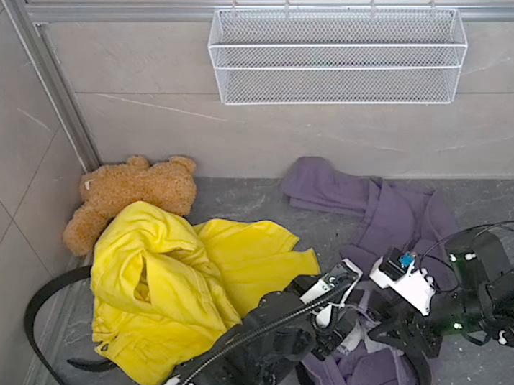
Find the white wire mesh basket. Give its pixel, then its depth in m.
(271, 66), 0.951 m
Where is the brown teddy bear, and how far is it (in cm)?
(172, 184), 108.8 cm
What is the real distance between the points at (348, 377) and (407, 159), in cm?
55.3
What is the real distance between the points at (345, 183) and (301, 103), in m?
0.215
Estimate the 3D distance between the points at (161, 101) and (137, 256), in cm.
38.2
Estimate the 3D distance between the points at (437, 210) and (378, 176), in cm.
15.5
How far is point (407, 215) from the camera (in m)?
1.137
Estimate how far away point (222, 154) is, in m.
1.212
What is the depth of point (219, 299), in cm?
92.3
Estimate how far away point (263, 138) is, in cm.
117.5
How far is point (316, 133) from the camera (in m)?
1.165
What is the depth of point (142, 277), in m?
0.863
